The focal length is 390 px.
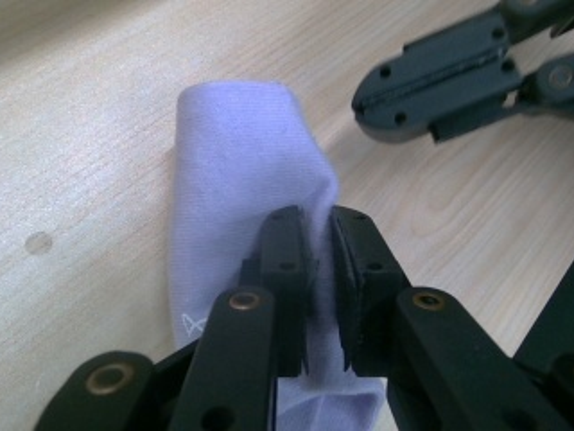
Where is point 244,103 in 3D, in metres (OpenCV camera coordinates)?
(-0.009, -0.024, 0.083)

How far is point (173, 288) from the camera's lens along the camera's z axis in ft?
0.305

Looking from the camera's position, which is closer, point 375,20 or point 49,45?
point 49,45

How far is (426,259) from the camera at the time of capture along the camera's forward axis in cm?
15.5

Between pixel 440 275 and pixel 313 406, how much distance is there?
8.0 centimetres

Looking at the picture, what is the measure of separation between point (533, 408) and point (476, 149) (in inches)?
5.76

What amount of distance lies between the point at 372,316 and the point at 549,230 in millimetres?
156

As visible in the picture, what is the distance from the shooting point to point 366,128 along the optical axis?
103 millimetres

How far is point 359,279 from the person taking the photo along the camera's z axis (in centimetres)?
7.2

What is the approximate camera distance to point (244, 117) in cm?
8.3

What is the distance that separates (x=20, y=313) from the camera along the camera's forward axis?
0.100 m

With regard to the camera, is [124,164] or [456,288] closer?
[124,164]

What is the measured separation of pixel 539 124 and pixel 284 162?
6.49 inches

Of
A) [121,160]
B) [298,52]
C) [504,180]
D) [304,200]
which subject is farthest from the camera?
[504,180]

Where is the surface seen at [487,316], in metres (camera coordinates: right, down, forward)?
(0.083, 0.042, 0.163)

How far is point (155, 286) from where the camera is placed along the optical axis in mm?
114

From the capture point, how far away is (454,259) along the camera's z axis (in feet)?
0.525

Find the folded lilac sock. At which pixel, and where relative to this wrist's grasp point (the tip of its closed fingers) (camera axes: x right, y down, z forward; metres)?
(244, 171), offset (-0.016, -0.017, -0.029)
